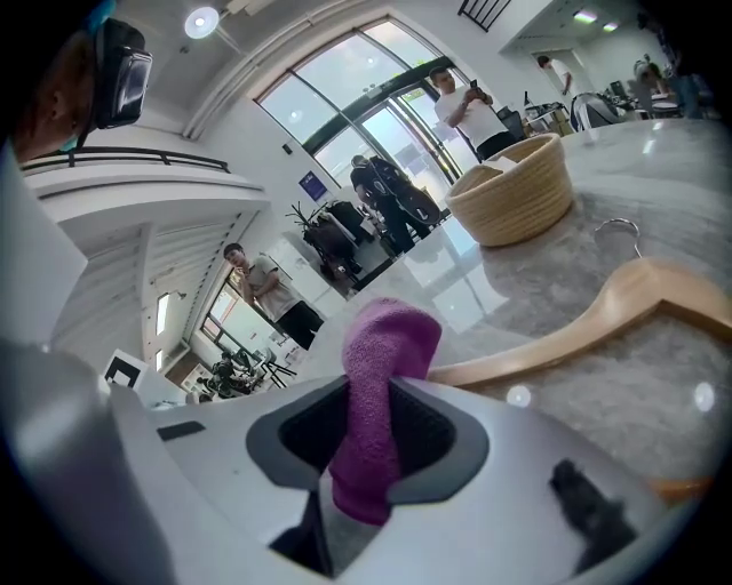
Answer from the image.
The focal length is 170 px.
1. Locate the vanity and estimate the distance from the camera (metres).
No vanity in view.
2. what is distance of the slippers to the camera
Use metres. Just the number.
Not found.
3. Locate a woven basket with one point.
(510, 189)
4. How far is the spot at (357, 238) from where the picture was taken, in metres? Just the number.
2.75
